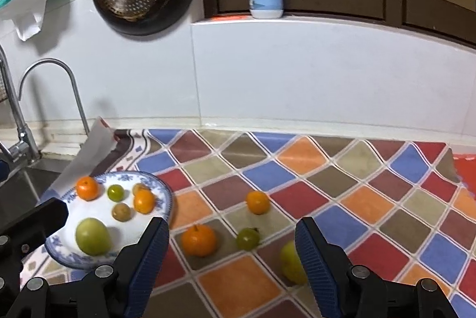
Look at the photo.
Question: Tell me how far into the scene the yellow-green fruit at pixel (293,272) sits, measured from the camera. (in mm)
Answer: 234mm

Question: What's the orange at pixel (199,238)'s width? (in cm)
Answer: 4.4cm

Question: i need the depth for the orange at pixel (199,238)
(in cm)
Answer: 27.8cm

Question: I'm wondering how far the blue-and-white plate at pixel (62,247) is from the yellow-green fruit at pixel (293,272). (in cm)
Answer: 30.5cm

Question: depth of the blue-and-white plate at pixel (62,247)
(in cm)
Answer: 28.1cm

